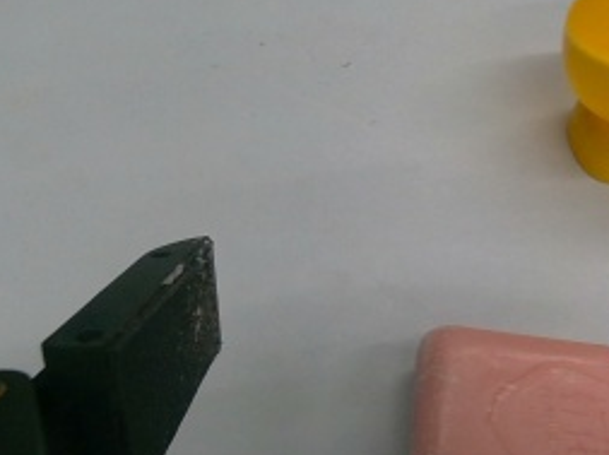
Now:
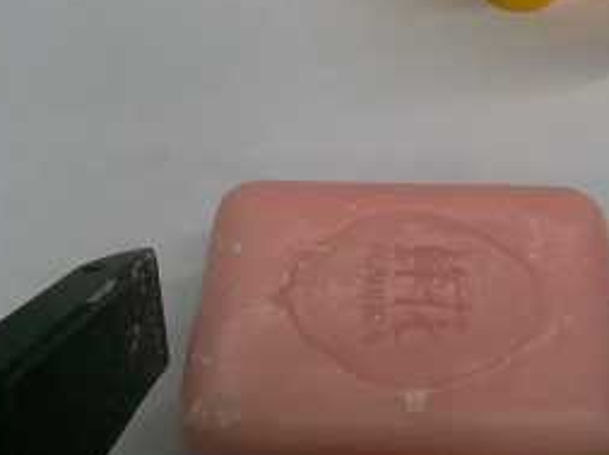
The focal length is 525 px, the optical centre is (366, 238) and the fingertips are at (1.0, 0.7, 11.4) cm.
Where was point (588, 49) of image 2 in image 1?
out of view
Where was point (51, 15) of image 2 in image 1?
[248, 146]
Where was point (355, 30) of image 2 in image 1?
[485, 185]
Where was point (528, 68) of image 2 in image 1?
out of view
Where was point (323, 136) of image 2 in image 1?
[469, 275]
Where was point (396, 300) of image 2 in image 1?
[564, 430]
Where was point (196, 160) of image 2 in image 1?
[372, 284]
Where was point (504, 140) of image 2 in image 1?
[604, 294]
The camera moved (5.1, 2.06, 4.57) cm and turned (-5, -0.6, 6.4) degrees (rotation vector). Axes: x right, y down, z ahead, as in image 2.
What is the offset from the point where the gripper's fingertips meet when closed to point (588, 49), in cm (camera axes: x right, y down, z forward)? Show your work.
Same point in image 1: out of view, so can't triangulate
Depth by eye ≈ 16.2 cm
Right of the camera = (x − centre x) × depth / focal length = (588 − 366) × 16.2 / 525 = 6.9 cm
Down from the camera = (y − centre y) × depth / focal length = (49 − 238) × 16.2 / 525 = -5.8 cm
From the fingertips = (right, down, depth) − fingertips = (6.9, -5.8, 16.2) − (1.0, 0.7, 11.4) = (5.9, -6.5, 4.8) cm
Between the fingers? no
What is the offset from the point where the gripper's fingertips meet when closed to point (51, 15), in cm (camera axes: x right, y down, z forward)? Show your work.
Same point in image 1: (248, 146)
Lens distortion: small
With the camera's turn undone = (248, 146) rotated by (5, 0.6, -6.4) degrees = (239, 112)
Parallax in x = 239 − 51 = 188 px
Pixels from centre = 239 − 366 = -127 px
Depth = (focal length × move right − pixels from centre × move ahead) / parallax = (525 × 5.1 − (-127) × 4.57) / 188 = (2677.5 − (-580.39)) / 188 = 3257.89 / 188 = 17.3 cm
Right of the camera ≈ -10.5 cm
Down from the camera ≈ -7.5 cm
From the fingertips = (right, down, depth) − fingertips = (-10.5, -7.5, 17.3) − (1.0, 0.7, 11.4) = (-11.5, -8.2, 5.9) cm
Between the fingers? no
